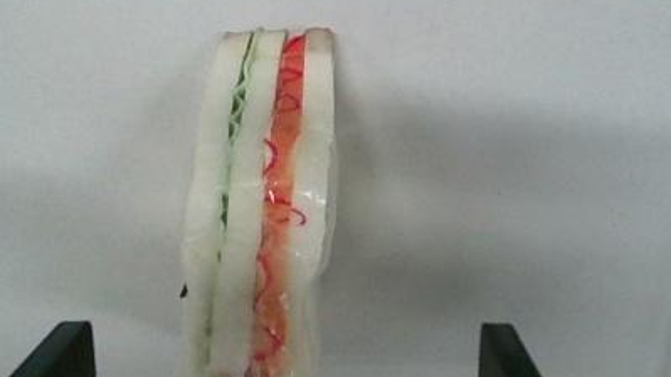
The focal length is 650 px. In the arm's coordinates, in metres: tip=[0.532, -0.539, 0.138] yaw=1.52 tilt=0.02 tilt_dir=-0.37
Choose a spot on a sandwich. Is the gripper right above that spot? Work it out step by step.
Sandwich: at (263, 233)
Going straight down, the gripper lands at: (303, 254)
Gap right in the picture ≈ -0.013 m
Gap up in the picture ≈ 0.005 m
Picture right, in the arm's axes = (cos(yaw), sin(yaw)) = (cos(1.52), sin(1.52)) = (0.051, 0.999)
Picture up, in the arm's axes = (-sin(yaw), cos(yaw)) = (-0.999, 0.051)
Move = gap right · picture right + gap up · picture up = -0.013 · (0.051, 0.999) + 0.005 · (-0.999, 0.051) = (-0.006, -0.013) m
New position = tip + move = (0.532, -0.539) + (-0.006, -0.013) = (0.526, -0.552) m
Distance to move = √((-0.006)² + (-0.013)²) = 0.014 m
Lined up (within 0.02 m)? 0.014 < 0.02, so yes
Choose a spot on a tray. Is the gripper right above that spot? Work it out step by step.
Tray: at (606, 98)
Going straight down, the gripper lands at: (303, 254)
Gap right in the picture ≈ 0.127 m
Gap up in the picture ≈ 0.039 m
Picture right, in the arm's axes = (cos(yaw), sin(yaw)) = (cos(1.52), sin(1.52)) = (0.051, 0.999)
Picture up, in the arm's axes = (-sin(yaw), cos(yaw)) = (-0.999, 0.051)
Move = gap right · picture right + gap up · picture up = 0.127 · (0.051, 0.999) + 0.039 · (-0.999, 0.051) = (-0.032, 0.129) m
New position = tip + move = (0.532, -0.539) + (-0.032, 0.129) = (0.500, -0.410) m
Distance to move = √((-0.032)² + 0.129²) = 0.133 m
Lined up (within 0.02 m)? 0.133 ≥ 0.02, so no
